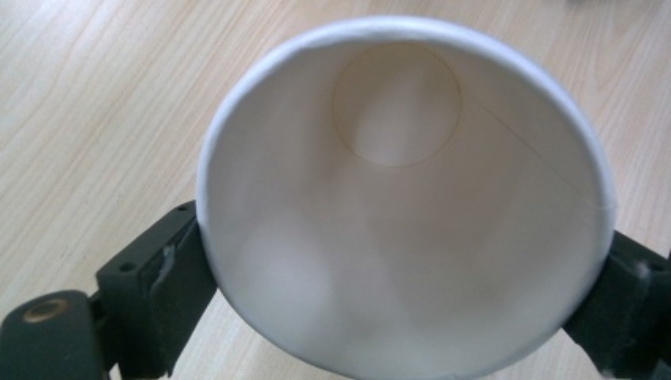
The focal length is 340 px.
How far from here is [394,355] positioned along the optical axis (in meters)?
0.088

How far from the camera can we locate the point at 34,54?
0.203m

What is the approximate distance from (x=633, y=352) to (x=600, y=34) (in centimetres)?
23.8

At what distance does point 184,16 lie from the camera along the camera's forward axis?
212 mm

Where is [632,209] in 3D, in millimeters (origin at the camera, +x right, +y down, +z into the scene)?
(176, 12, 202)

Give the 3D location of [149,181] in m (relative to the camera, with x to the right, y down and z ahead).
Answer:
(-0.106, -0.005, 0.194)

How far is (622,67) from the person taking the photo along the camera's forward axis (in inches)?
8.62

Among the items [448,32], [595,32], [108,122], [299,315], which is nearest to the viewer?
[448,32]

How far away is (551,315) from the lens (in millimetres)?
74

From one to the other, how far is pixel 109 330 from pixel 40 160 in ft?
0.624

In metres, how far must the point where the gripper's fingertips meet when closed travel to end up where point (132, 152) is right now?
0.154

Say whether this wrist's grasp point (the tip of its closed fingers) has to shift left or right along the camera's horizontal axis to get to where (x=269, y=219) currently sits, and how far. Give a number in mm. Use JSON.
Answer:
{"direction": "left", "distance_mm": 28}

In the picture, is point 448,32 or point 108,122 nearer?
point 448,32

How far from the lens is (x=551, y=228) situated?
77mm

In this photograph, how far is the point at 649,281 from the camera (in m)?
0.059

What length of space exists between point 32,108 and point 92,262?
0.321ft

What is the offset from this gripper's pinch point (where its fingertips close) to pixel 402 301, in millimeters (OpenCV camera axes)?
(9, 24, -16)

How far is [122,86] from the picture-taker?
0.203 metres

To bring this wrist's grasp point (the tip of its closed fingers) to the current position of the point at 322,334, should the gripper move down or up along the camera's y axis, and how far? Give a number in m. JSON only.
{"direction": "down", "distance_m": 0.030}

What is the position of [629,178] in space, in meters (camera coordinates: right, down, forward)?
(0.177, -0.007, 0.206)

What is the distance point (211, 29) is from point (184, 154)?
0.264 ft

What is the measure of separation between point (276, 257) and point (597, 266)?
0.073m

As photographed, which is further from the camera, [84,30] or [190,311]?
[84,30]

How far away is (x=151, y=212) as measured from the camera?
19.2 cm

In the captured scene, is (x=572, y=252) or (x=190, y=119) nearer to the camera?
(x=572, y=252)

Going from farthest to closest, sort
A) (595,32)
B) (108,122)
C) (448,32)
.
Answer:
(595,32), (108,122), (448,32)
